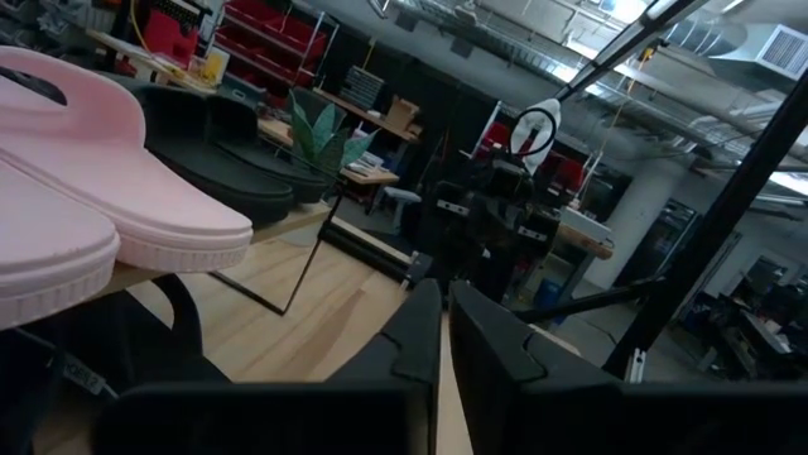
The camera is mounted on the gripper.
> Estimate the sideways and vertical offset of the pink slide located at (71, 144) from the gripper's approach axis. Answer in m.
left: 0.214 metres, up: 0.021 metres
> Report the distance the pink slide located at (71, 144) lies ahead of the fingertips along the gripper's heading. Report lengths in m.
about 0.151 metres
